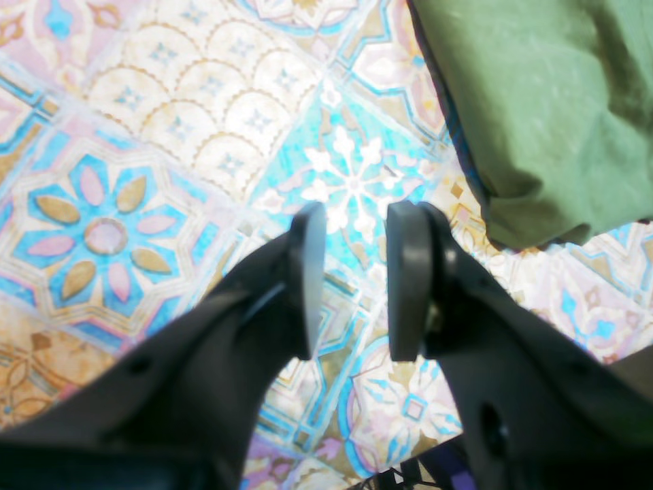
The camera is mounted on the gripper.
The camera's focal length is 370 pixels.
Length of the straight line joining the spot at pixel (186, 244) and the spot at pixel (376, 414) in cm? Leave out the unit. 13.2
Can you tell if the spot at pixel (529, 92) is more than 14 centimetres away from the camera? Yes.
depth of the spot at pixel (415, 64)
Answer in cm. Leave out the unit. 22.3
I'd like the distance from the camera to the spot at pixel (376, 414). Answer in cm. Leave out the unit. 19.7
Can you measure the spot at pixel (274, 160) to the spot at pixel (529, 92) in cm? Leave out the unit. 15.2
How far away from the viewer does the spot at pixel (320, 149) sit in cm? Leave out the unit. 20.7
How much distance separates the camera from the spot at pixel (274, 160) in cm? Leave out the unit. 20.2
Taking depth into account, what's the distance between the spot at pixel (415, 64) and the spot at pixel (320, 149) in cm? Leave out the unit. 8.3
